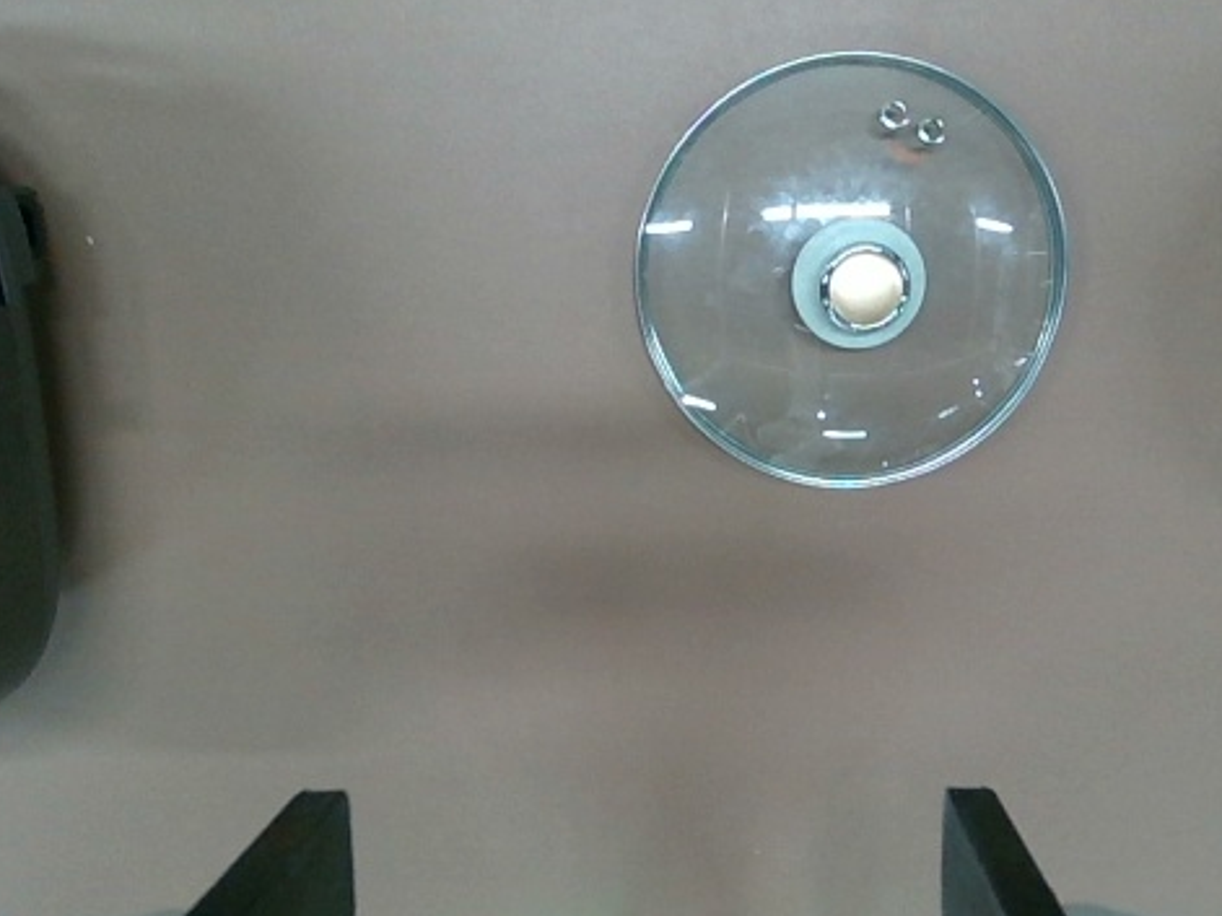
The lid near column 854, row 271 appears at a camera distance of 21 inches.
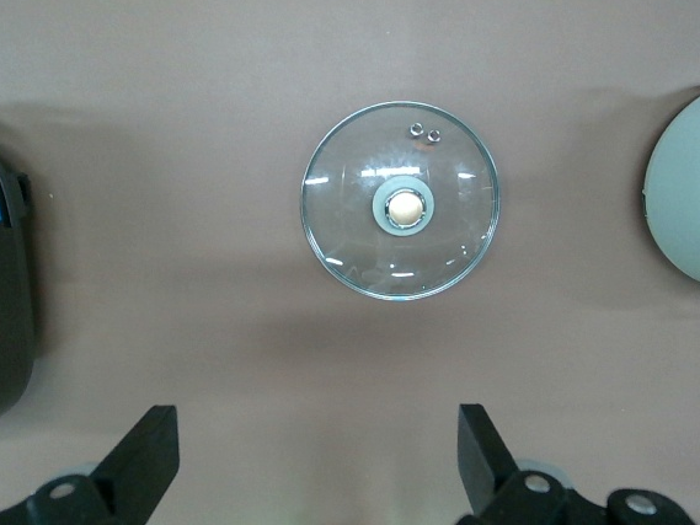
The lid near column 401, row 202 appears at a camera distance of 21 inches.
